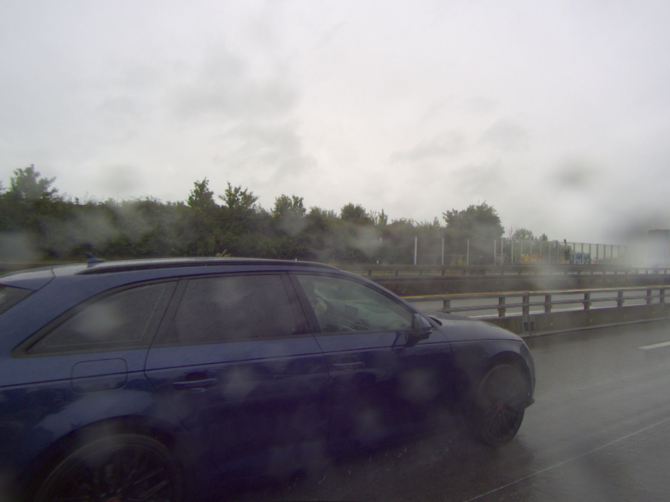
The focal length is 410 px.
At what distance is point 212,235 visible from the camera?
1474 inches

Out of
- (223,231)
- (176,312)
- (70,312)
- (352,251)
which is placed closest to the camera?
(70,312)

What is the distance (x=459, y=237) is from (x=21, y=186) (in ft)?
146

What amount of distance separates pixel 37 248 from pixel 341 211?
35.6 metres

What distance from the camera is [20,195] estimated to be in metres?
30.8

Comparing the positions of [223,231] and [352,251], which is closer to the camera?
[223,231]

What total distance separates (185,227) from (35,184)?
461 inches

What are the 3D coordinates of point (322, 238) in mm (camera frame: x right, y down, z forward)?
(-1388, -1334, 45137)

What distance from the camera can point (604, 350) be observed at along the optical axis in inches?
368

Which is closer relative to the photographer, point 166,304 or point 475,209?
point 166,304

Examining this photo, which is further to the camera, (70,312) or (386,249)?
(386,249)

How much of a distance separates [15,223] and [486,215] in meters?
52.0

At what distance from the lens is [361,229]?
4979cm

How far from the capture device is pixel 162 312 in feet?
7.27

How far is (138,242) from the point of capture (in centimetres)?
3380

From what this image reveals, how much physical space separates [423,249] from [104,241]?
33.4m

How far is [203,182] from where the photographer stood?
130 ft

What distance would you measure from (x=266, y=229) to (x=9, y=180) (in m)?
21.7

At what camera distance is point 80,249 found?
31.8m

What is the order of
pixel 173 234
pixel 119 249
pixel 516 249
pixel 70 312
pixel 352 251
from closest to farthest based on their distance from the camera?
pixel 70 312
pixel 119 249
pixel 173 234
pixel 352 251
pixel 516 249

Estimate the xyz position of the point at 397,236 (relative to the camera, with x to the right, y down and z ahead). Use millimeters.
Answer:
(7195, -1649, 48398)

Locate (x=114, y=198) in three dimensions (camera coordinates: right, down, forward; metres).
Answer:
(-19.73, -4.57, 36.14)

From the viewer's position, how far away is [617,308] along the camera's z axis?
10157 millimetres
